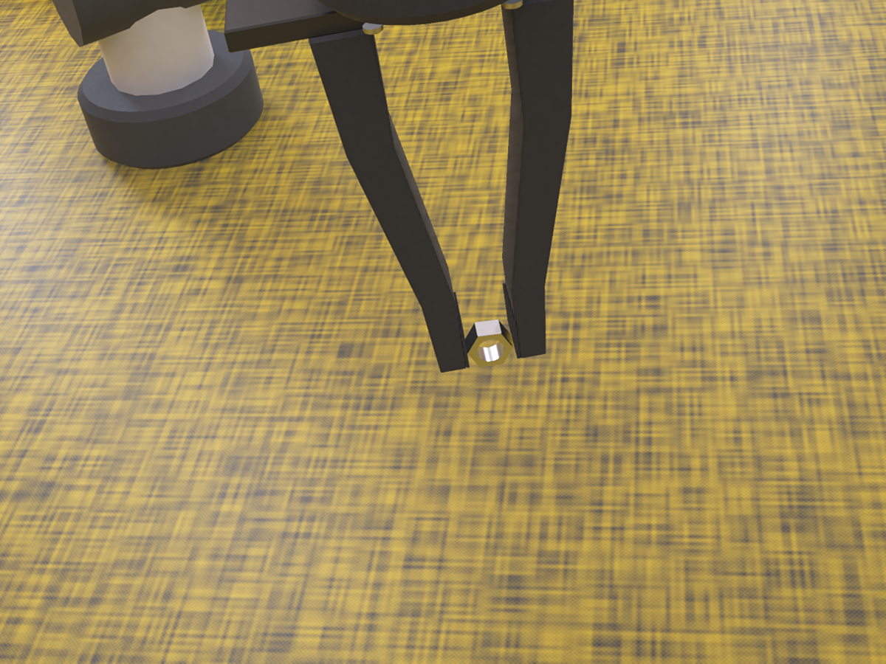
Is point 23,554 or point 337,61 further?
point 23,554

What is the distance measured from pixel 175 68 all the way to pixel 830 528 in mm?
399

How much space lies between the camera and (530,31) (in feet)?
1.035

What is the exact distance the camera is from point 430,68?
701 millimetres

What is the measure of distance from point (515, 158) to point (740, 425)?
17.1 cm

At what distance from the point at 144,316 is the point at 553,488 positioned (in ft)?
0.707

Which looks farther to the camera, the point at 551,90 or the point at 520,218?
the point at 520,218

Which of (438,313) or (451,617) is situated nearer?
(438,313)

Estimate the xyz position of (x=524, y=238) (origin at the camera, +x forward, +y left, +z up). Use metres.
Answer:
(0.356, -0.023, 0.027)

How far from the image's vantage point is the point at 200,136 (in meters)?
0.646

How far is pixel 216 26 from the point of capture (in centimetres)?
77.6

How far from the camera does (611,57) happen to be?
684mm

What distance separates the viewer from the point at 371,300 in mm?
552

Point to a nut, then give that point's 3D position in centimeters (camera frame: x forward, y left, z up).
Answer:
(488, 333), at (38.5, -1.4, -0.1)

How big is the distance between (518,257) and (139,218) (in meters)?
0.319

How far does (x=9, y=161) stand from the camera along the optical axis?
0.684 metres

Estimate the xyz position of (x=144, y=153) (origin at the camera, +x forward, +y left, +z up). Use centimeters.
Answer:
(64.8, 15.5, 9.2)

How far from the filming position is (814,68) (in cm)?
64.8
